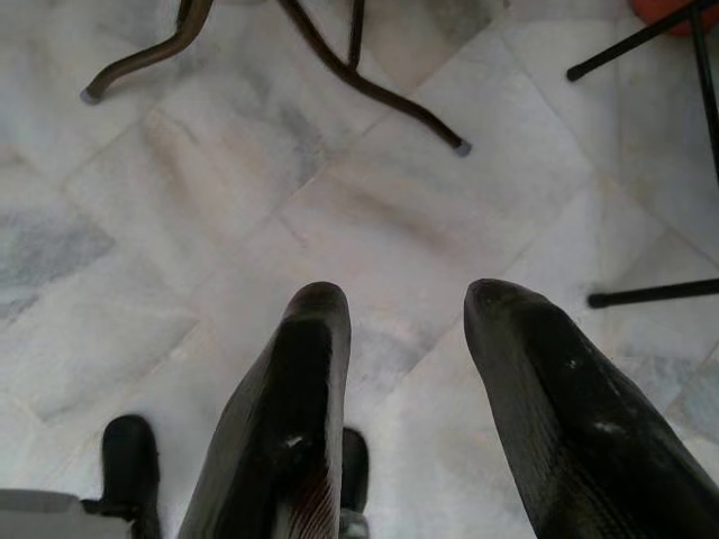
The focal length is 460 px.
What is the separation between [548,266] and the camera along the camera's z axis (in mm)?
757

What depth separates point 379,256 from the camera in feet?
2.41

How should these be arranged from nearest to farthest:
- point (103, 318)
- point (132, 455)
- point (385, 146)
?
point (132, 455) → point (103, 318) → point (385, 146)

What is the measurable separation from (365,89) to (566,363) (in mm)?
652

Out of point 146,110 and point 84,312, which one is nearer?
point 84,312

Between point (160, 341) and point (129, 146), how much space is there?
0.34 metres

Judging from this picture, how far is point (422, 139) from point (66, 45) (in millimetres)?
678

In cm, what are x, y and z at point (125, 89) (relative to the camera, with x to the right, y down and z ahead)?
(-41.7, -31.1, 79.7)

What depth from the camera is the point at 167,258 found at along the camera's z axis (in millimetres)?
715

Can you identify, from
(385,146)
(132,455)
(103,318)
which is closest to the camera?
(132,455)

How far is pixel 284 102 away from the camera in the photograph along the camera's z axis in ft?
2.61

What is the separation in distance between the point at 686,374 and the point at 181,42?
91.4cm

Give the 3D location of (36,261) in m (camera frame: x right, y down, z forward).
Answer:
(-0.509, -0.006, 0.707)

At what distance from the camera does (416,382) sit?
27.03 inches

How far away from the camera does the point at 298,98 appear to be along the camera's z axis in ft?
2.62

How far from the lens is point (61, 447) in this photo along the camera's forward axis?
640 millimetres

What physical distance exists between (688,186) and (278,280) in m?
0.77

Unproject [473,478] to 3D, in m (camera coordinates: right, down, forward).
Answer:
(0.162, 0.309, 0.654)

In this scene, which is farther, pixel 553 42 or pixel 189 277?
pixel 553 42

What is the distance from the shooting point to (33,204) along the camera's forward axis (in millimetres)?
732

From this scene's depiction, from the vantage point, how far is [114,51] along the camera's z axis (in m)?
0.82

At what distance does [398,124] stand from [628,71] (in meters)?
0.48

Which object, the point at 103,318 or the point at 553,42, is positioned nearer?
the point at 103,318
